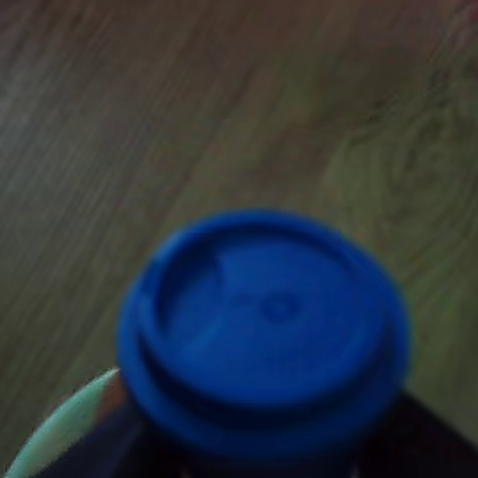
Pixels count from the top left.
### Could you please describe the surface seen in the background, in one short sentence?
It is a brownish surface with a wood-grain pattern, seen in dim light.

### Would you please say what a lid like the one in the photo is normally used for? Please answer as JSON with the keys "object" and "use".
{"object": "lid", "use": "covering the top of a container to keep its contents from spilling"}

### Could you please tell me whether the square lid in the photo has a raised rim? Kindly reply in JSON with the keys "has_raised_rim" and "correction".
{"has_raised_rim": true, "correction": "The lid is round, not square."}

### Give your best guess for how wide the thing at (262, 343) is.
About 0.033 m.

